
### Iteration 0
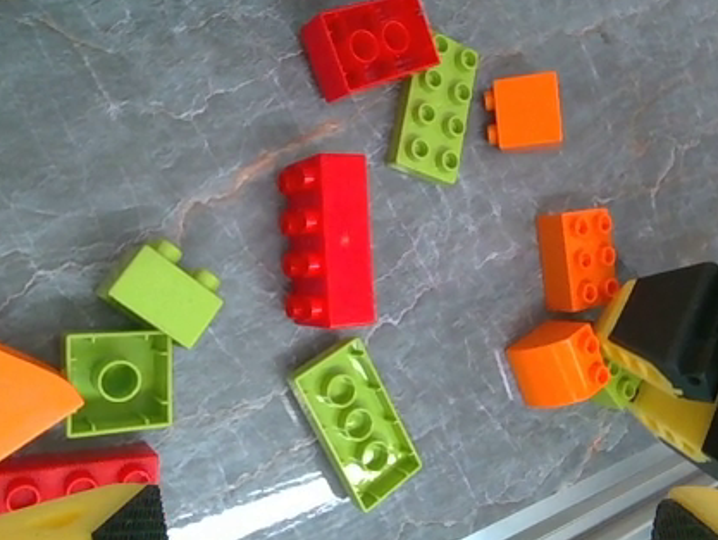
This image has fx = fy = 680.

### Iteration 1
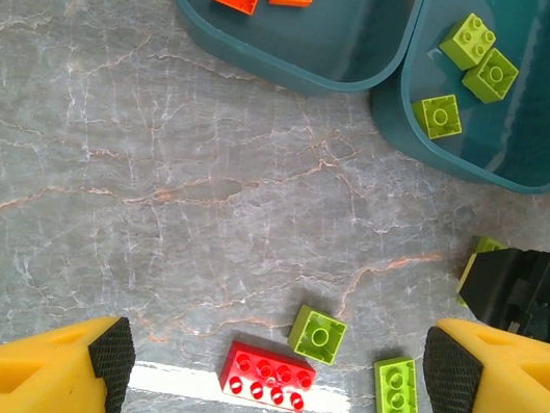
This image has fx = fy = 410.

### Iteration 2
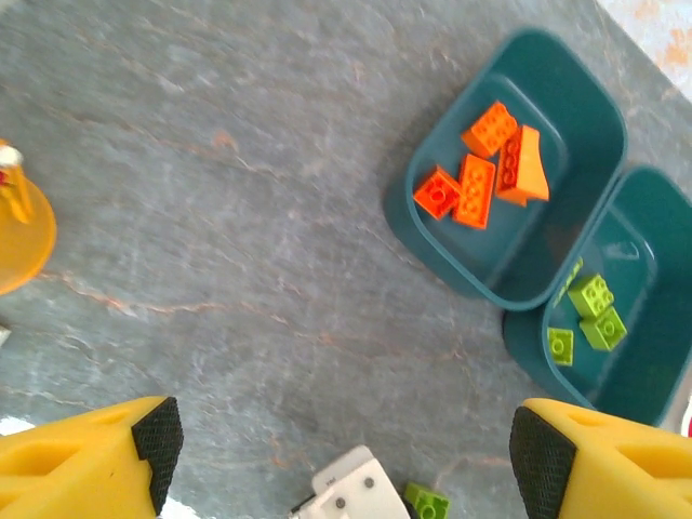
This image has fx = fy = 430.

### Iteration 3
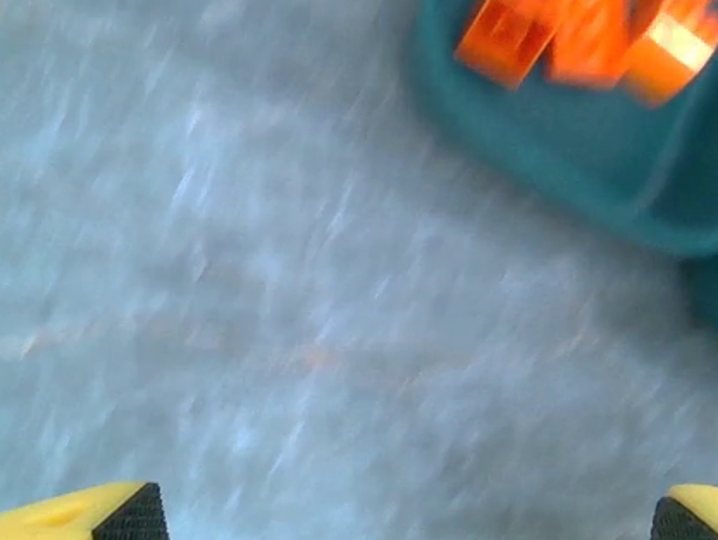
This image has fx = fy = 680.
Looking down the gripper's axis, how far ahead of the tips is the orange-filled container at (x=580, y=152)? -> 0.233 m
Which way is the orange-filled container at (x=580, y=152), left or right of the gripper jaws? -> right
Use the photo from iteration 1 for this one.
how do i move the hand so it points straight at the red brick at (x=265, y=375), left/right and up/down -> 0.009 m left / 0.175 m down
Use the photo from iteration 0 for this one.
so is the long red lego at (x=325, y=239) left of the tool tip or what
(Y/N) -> Y
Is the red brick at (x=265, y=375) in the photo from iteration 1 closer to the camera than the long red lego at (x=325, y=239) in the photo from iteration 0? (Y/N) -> N
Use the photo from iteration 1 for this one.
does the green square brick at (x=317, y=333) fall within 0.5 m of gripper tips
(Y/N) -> Y
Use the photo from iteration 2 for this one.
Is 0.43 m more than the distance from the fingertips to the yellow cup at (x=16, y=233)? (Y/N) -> Y
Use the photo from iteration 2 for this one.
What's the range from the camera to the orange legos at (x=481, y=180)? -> 0.401 m
